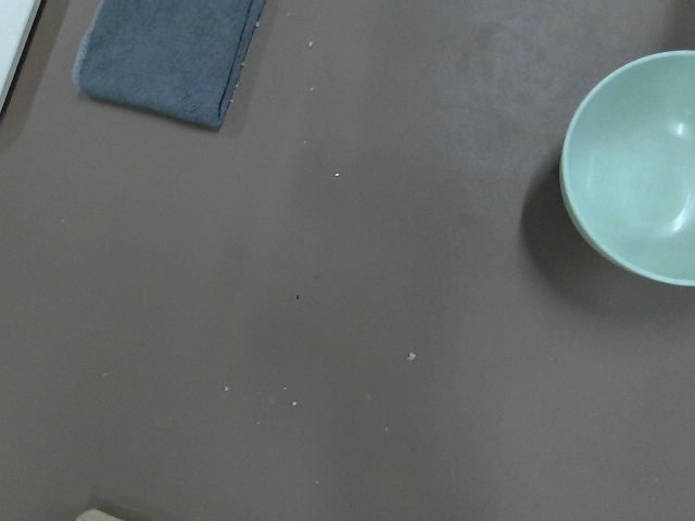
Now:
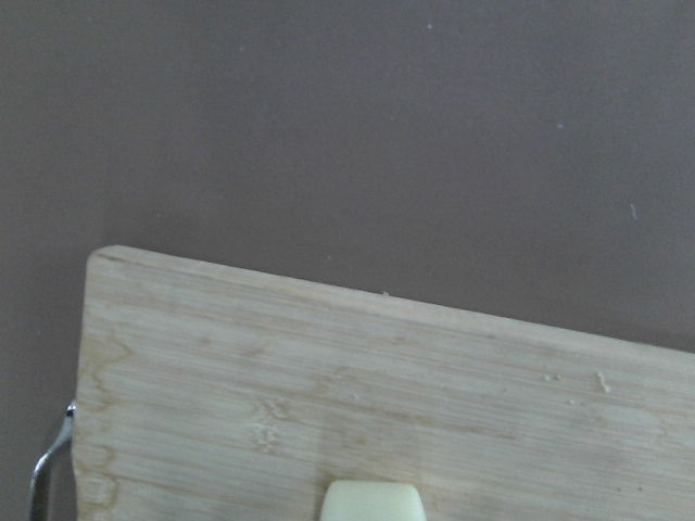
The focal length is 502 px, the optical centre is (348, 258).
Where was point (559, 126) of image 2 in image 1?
[317, 484]
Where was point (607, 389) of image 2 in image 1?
out of view
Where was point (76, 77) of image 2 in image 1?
[90, 421]
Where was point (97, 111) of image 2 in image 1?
[96, 439]
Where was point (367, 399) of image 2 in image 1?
out of view
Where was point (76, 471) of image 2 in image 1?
out of view
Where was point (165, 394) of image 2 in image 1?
out of view
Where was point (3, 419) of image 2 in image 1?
out of view
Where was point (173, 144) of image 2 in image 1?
[129, 462]
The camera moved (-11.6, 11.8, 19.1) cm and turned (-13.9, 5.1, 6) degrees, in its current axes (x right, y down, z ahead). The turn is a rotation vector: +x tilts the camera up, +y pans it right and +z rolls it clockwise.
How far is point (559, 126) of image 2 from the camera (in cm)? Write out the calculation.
Match in image 1: (317, 484)
Lens distortion: small
Without the rotation = (317, 484) rotated by (13.9, -5.1, -6) degrees = (292, 355)
Parallax in x = 292 - 559 = -267 px
Pixels from centre = 292 - 348 = -56 px
Depth = (focal length * move right - pixels from centre * move ahead) / parallax = (502 * (-11.6) - (-56) * 19.1) / (-267) = (-5823.2 - (-1069.6)) / (-267) = -4753.6 / (-267) = 17.8 cm
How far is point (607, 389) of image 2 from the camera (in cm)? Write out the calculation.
Match in image 1: out of view, so can't triangulate
Estimated depth: about 17.5 cm
